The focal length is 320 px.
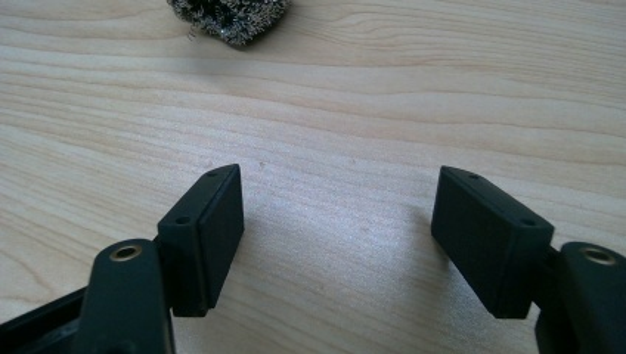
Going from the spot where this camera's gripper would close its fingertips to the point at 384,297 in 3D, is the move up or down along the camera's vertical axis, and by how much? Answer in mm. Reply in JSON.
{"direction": "down", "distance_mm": 30}

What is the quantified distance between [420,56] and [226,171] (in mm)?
109

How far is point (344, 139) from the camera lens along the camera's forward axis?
12.5 cm

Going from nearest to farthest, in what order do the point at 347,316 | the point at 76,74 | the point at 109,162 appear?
the point at 347,316, the point at 109,162, the point at 76,74

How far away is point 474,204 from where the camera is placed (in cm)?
7.6

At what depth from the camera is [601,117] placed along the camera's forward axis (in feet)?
0.44

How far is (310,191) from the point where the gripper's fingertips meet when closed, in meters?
0.01

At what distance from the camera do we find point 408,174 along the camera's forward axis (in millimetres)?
118

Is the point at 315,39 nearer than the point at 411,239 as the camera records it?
No

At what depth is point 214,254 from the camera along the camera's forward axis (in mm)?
70

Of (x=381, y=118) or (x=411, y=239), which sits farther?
(x=381, y=118)

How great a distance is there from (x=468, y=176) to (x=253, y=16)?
107 mm

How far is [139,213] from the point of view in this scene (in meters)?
0.11

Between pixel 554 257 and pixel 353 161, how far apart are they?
0.224 feet

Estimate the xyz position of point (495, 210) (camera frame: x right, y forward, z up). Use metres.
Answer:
(0.040, 0.070, -0.007)

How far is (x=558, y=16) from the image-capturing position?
0.16 m

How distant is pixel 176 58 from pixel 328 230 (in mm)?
105

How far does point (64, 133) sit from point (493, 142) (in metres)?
0.17

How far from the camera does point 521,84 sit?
0.14 metres

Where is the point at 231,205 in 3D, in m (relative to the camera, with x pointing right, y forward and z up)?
(-0.021, 0.083, -0.007)

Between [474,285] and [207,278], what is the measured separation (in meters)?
0.06

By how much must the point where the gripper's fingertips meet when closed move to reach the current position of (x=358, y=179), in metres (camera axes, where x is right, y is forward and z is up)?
(0.008, 0.005, 0.006)

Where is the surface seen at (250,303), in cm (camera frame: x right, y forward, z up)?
(-1.9, 9.7, -3.8)

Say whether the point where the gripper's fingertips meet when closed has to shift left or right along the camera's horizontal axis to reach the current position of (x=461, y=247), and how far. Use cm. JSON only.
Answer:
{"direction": "right", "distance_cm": 2.9}

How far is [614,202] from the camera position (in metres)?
0.12

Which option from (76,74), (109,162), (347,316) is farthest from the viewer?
(76,74)
